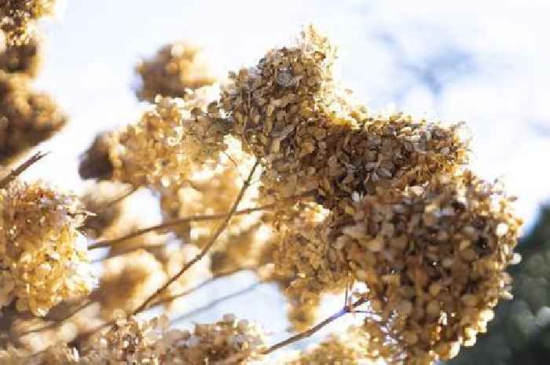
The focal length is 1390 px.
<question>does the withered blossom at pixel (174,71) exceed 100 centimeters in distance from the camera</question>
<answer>Yep.</answer>
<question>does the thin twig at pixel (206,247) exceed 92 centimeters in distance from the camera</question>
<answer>Yep.</answer>
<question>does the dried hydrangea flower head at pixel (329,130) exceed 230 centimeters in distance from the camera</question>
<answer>Nope.</answer>
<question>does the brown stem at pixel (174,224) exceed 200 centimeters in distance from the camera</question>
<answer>Nope.</answer>
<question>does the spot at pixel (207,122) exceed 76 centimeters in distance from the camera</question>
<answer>Yep.</answer>
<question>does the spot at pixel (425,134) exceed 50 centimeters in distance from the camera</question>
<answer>Yep.</answer>
